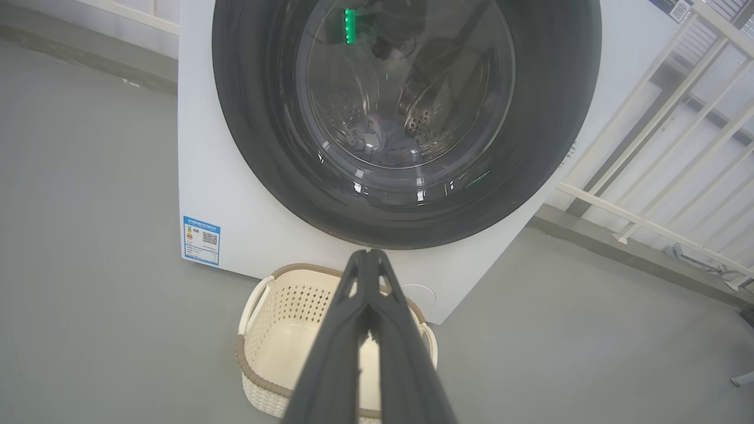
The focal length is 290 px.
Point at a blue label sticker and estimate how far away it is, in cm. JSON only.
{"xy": [200, 231], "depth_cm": 52.8}
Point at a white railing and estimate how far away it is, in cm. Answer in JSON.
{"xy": [668, 227], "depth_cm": 159.1}
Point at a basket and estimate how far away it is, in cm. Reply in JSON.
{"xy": [291, 296], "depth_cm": 54.7}
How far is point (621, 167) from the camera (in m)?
1.466
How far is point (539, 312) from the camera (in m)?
0.922
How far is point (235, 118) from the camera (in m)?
0.379
